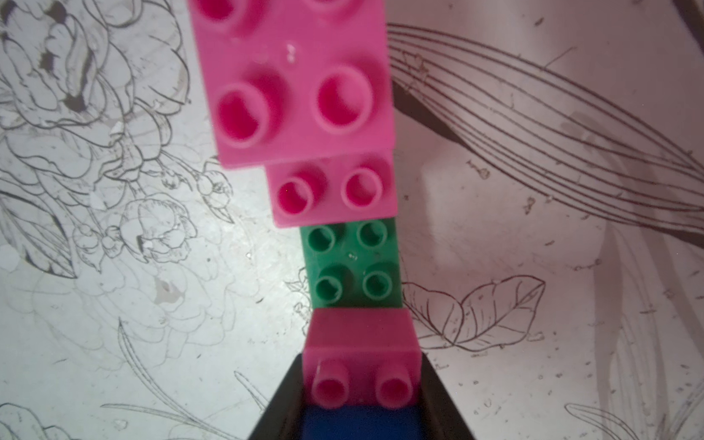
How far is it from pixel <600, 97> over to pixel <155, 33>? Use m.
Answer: about 0.157 m
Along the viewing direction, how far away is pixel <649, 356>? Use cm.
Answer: about 11.6 cm
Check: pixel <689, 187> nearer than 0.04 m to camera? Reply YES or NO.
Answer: NO
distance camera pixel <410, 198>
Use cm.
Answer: about 10.7 cm
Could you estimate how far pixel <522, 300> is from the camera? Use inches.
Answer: about 4.5 in
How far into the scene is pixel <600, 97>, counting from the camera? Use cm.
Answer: about 9.3 cm
